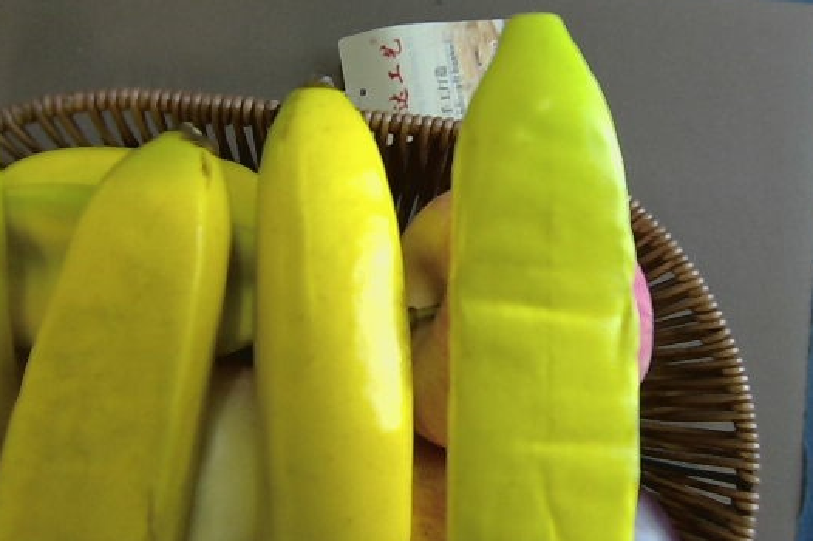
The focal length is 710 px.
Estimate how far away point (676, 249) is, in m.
0.23
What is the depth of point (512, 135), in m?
0.13
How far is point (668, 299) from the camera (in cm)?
23.9
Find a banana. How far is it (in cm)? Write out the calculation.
Position in the image: (147, 212)
Edges: (26, 371), (204, 404)
Size in pixels = √((204 − 26)² + (404 − 371)²) = 181 px
Real size ≈ 3.8 cm
Distance = focal length × real size / size in pixels = 710 × 3.8 / 181 = 14.9 cm
